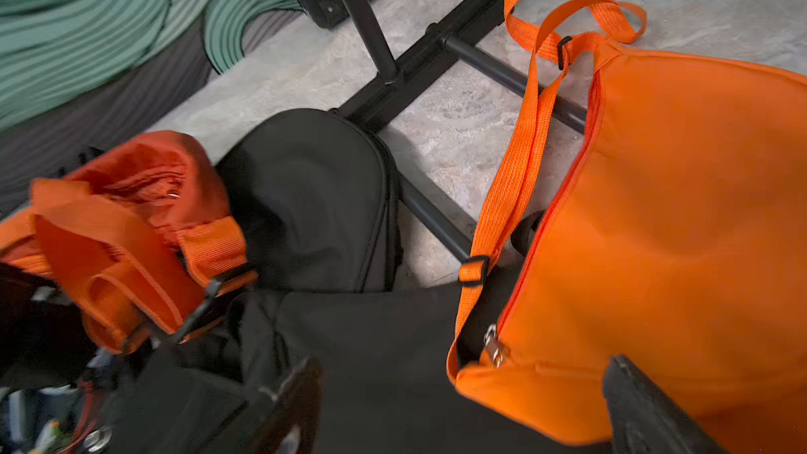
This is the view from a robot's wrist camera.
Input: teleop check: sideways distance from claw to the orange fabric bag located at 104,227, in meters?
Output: Probably 0.278 m to the left.
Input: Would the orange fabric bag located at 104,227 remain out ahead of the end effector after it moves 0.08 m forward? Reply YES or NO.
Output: YES.
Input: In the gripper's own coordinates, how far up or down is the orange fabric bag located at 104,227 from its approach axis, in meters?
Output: It's 0.059 m down.
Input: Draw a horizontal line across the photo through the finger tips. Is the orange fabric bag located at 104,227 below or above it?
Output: In the photo, the orange fabric bag located at 104,227 is above the finger tips.
